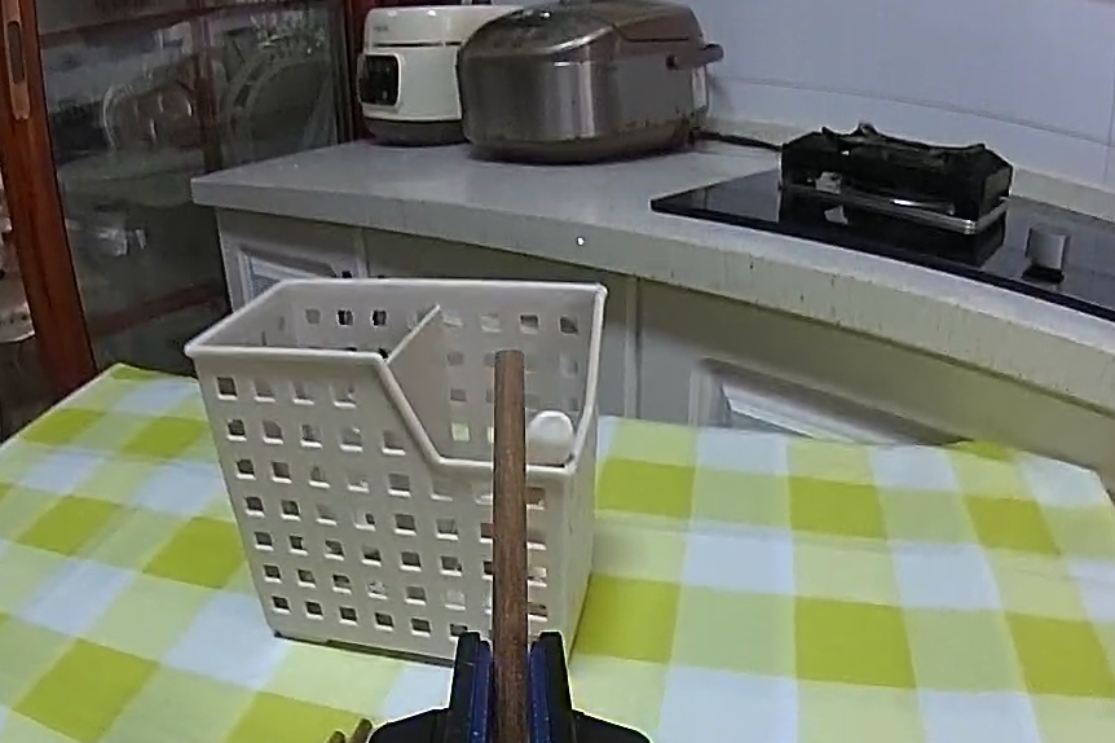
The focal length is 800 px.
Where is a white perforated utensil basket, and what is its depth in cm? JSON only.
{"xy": [347, 396], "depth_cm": 28.3}
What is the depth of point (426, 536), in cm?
30.6
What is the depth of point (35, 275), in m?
1.074
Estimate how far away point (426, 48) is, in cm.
105.7
